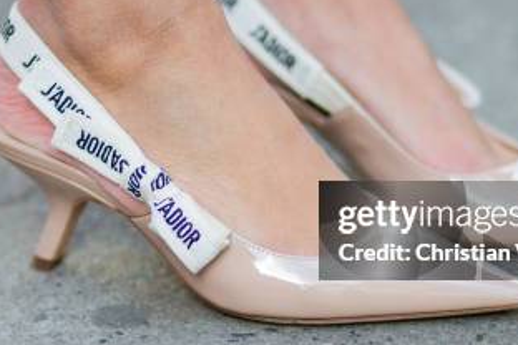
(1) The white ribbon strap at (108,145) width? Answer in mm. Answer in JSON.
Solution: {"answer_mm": 22}
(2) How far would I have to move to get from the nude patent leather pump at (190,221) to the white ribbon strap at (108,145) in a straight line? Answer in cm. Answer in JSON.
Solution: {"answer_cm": 4.9}
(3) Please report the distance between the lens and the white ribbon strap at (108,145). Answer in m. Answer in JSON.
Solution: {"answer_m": 0.784}
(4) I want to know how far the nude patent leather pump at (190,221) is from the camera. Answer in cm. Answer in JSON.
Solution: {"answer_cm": 77.3}
